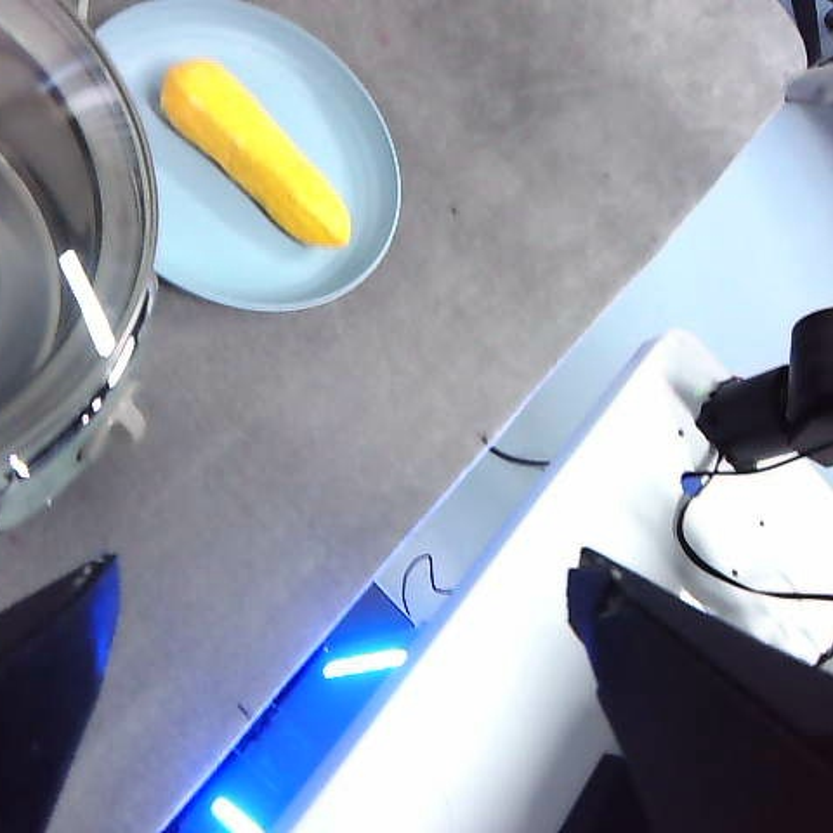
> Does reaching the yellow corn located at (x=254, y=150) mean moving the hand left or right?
left
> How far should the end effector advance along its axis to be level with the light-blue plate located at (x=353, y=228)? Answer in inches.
~15 inches
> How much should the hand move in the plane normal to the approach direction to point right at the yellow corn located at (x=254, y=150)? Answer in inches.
left by 2 inches, up by 2 inches
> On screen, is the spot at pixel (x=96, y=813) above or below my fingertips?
below
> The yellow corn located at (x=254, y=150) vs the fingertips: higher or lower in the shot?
higher
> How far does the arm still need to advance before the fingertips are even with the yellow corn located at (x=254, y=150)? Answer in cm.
~35 centimetres
